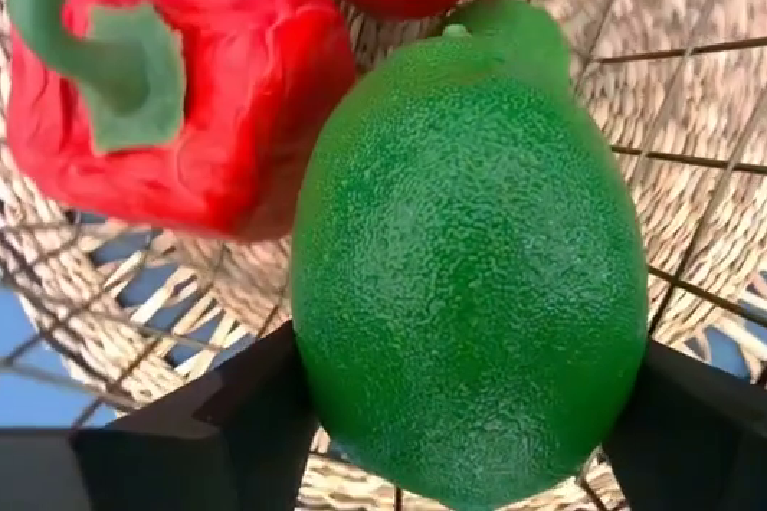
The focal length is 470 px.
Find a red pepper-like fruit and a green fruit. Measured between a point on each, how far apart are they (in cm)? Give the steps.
Red pepper-like fruit: pixel (184, 160), depth: about 8.5 cm
Green fruit: pixel (469, 271), depth: about 6.6 cm
Offset across the image: about 5.4 cm
Depth offset = 8.5 - 6.6 = 1.9 cm
Distance = sqrt(offset across the image^2 + depth offset^2) = sqrt(5.4^2 + 1.9^2) = 5.7 cm
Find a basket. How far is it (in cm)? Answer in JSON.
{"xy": [718, 74], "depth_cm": 15.6}
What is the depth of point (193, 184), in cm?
8.6
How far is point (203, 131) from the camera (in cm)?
8.5
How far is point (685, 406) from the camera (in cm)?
6.8
